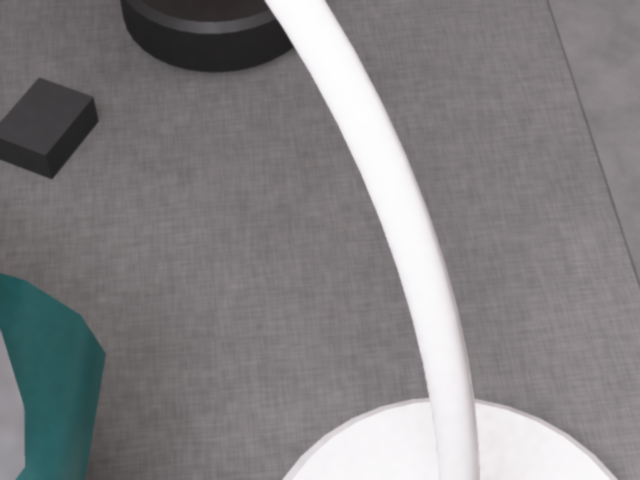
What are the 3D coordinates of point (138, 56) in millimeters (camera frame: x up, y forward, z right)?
(97, 677, -96)

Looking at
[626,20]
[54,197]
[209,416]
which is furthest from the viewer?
[626,20]

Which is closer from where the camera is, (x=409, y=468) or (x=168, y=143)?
(x=409, y=468)

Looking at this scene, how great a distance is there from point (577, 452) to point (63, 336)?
0.227 metres

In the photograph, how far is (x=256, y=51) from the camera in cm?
65.8

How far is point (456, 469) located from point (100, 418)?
186mm

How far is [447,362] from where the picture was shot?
38.4cm

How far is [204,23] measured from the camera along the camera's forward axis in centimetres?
64.2

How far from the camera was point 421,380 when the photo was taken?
21.72 inches

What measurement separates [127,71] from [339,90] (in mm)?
346

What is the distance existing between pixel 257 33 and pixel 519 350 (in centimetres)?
21.3

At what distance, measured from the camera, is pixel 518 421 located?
518mm

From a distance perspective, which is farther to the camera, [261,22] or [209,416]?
[261,22]

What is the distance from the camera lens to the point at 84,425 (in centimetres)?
38.3

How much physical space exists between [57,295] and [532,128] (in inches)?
9.73

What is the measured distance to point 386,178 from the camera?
1.153 feet

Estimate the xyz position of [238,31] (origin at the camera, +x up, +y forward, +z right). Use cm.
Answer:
(10.5, 64.3, -4.1)

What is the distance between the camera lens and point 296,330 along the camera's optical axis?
568 millimetres

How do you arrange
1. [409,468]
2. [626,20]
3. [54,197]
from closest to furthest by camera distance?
[409,468] < [54,197] < [626,20]

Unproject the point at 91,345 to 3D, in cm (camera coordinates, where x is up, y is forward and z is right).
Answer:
(-3.3, 39.5, -7.0)

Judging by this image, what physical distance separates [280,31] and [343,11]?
0.054m

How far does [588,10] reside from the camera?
1.812m
